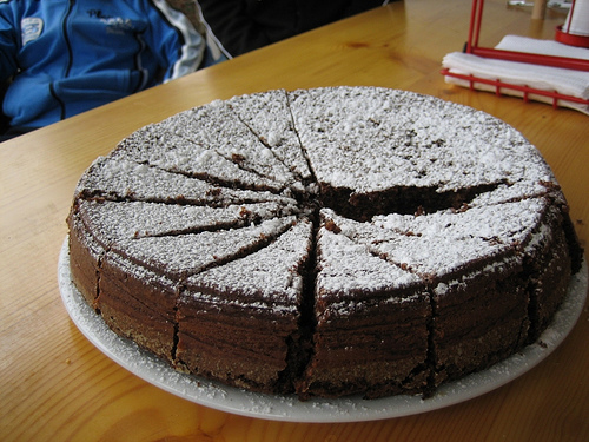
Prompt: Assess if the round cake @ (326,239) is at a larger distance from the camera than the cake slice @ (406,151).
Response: no

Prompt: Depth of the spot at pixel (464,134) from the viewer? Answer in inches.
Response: About 20 in.

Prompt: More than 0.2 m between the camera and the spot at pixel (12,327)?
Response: yes

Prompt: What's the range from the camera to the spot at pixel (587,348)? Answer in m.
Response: Maybe 0.42 m.

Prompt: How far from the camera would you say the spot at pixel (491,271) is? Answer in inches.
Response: Roughly 15 in.

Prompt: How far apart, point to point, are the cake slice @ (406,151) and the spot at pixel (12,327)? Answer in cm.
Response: 24 cm or so.

